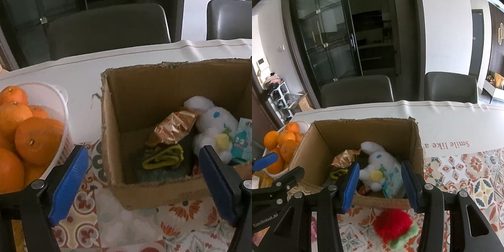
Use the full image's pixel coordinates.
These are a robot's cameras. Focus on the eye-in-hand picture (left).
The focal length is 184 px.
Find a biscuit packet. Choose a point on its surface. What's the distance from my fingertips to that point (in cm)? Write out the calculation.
Where the fingertips would meet: pixel (142, 148), depth ~ 13.1 cm
Biscuit packet: pixel (172, 127), depth ~ 23.9 cm
Forward = object depth - fingertip depth = 23.9 - 13.1 = 10.8 cm
Right of the fingertips ~ 3.8 cm
Down from the fingertips ~ 0.1 cm
Total distance = sqrt(forward**2 + right**2 + down**2) = sqrt(10.8**2 + 3.8**2 + 0.1**2) = 11.4 cm
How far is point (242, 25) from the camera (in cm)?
62.0
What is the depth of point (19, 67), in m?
1.46
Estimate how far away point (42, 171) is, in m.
0.22
